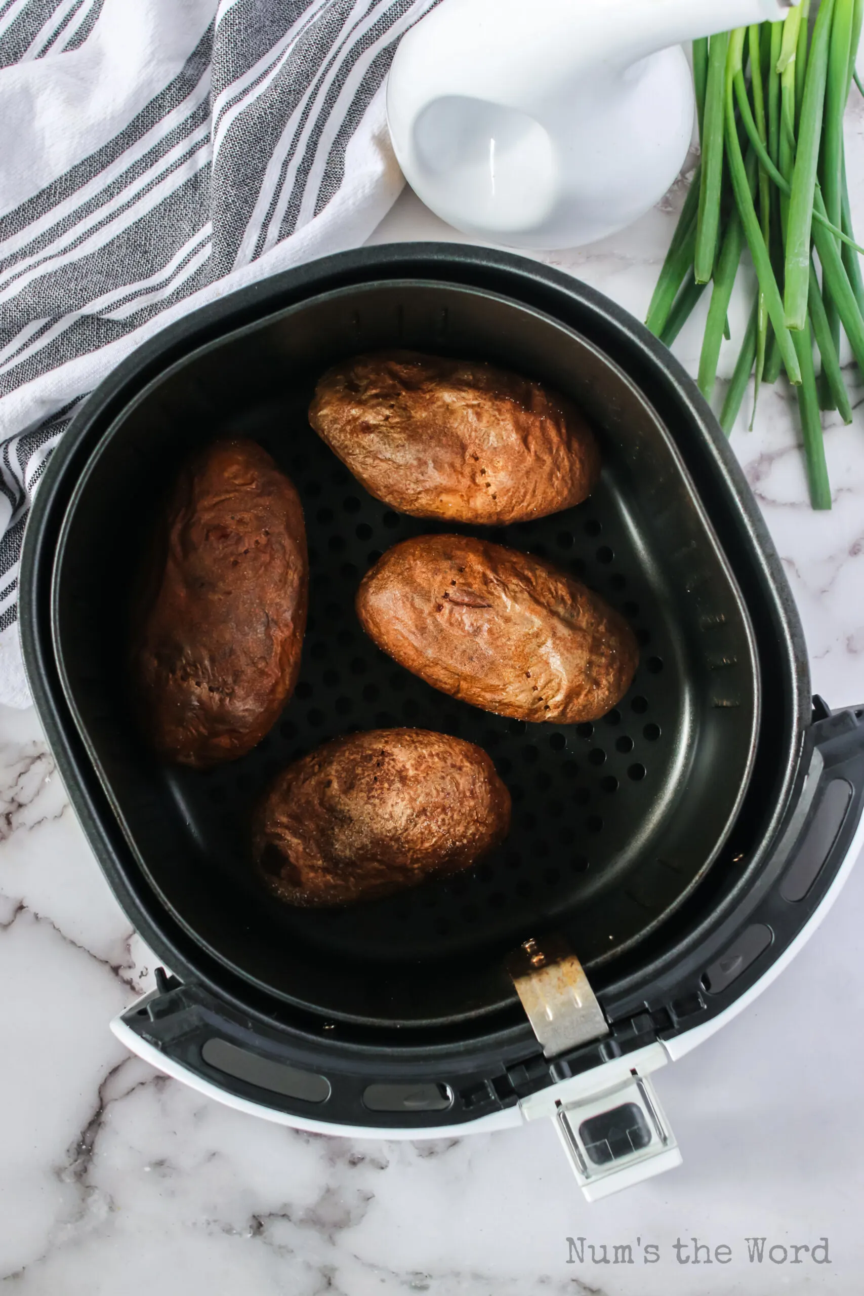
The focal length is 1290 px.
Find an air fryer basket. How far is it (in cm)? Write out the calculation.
Position in the image: (561, 778)
Edge pixels: (193, 353), (623, 949)
Size in the image = √((623 − 193)² + (949 − 353)²) = 735 px
Real size ≈ 25.4 cm
Distance = focal length × real size / size in the image = 1290 × 25.4 / 735 = 44.6 cm
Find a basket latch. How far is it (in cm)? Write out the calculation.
Position in the image: (601, 1093)
Edge pixels: (531, 940), (635, 1181)
Size in the image = √((635 − 531)² + (1181 − 940)²) = 262 px
Real size ≈ 7.5 cm
Distance = focal length × real size / size in the image = 1290 × 7.5 / 262 = 36.9 cm
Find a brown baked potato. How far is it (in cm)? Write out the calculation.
Position in the image: (220, 607)
Edge pixels: (197, 767), (246, 441)
Size in the image = √((246 − 197)² + (767 − 441)²) = 330 px
Real size ≈ 10.7 cm
Distance = focal length × real size / size in the image = 1290 × 10.7 / 330 = 41.8 cm
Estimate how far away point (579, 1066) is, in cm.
37.2
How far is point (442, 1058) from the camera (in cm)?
37.2
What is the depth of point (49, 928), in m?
0.473
